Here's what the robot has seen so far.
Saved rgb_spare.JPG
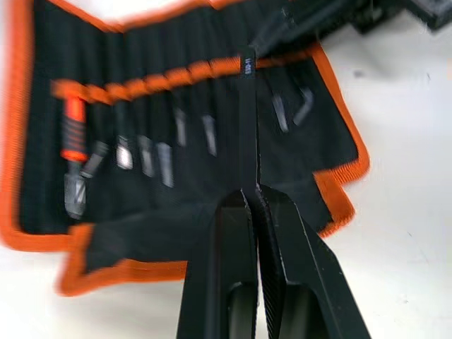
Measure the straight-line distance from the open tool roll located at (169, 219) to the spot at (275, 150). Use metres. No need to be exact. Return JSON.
{"value_m": 0.07}
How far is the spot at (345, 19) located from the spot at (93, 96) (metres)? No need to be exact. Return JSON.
{"value_m": 0.17}
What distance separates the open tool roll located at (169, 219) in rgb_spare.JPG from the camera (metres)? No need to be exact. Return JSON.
{"value_m": 0.16}
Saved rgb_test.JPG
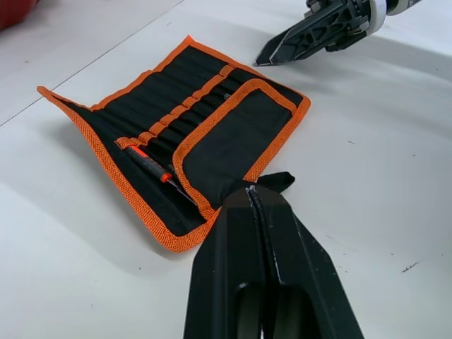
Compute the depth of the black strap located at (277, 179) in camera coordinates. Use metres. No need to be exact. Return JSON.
{"value_m": 0.22}
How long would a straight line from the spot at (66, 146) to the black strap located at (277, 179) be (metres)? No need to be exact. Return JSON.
{"value_m": 0.18}
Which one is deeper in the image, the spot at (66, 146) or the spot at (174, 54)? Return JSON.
{"value": "spot at (174, 54)"}
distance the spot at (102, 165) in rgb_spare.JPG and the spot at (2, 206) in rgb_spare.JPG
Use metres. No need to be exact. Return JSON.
{"value_m": 0.06}
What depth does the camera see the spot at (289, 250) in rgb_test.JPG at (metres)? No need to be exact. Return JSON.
{"value_m": 0.06}
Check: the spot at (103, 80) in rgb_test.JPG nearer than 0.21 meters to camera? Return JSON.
{"value": false}
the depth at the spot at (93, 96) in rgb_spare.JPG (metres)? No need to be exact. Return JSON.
{"value_m": 0.19}
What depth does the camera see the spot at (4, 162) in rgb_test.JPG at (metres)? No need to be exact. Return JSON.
{"value_m": 0.22}
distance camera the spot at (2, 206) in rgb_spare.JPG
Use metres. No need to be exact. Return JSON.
{"value_m": 0.16}
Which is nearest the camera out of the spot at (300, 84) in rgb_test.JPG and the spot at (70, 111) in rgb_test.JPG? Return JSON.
{"value": "spot at (70, 111) in rgb_test.JPG"}
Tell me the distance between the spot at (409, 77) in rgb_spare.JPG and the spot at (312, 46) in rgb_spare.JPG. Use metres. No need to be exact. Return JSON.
{"value_m": 0.07}
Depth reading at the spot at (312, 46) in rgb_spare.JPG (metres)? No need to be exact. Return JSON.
{"value_m": 0.19}
